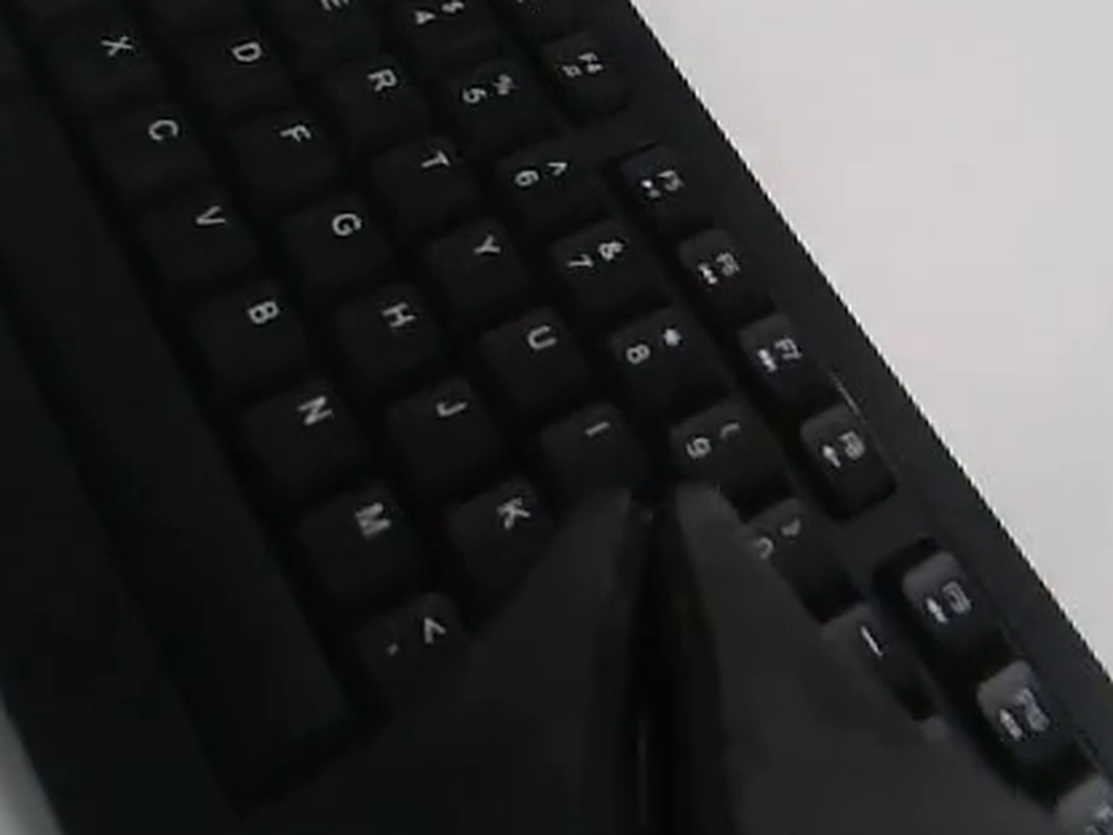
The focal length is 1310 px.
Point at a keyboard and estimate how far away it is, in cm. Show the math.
Pixel: (284, 226)
Edges: (31, 757), (782, 225)
Span in the image = √((782 - 31)² + (757 - 225)²) = 920 px
Real span ≈ 14.7 cm
Distance = focal length × real span / span in the image = 1310 × 14.7 / 920 = 20.9 cm
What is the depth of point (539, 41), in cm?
25.0
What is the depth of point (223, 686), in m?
0.183
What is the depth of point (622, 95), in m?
0.249
